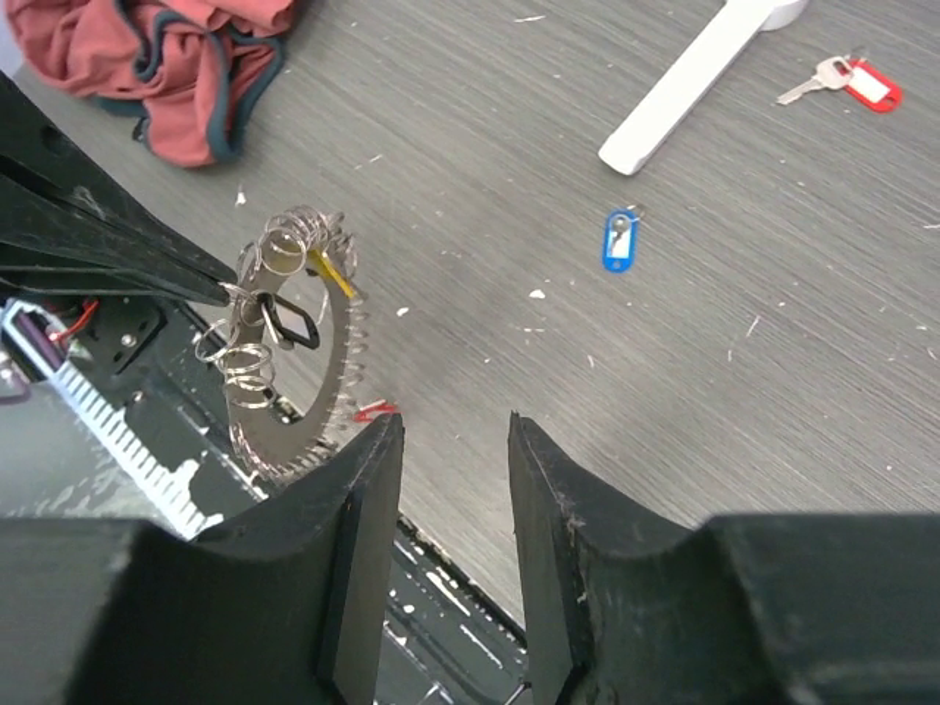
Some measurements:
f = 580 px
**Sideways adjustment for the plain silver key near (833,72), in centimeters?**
Estimate: 27.4 centimeters right.

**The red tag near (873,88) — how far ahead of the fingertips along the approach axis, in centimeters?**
Roughly 33.1 centimeters ahead of the tips.

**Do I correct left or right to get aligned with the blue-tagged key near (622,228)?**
Going by the photo, right.

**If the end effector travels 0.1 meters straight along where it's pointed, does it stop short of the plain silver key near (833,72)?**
Yes.

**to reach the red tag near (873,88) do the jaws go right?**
Yes.

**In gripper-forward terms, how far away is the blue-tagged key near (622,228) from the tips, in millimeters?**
About 270 millimeters along the axis.

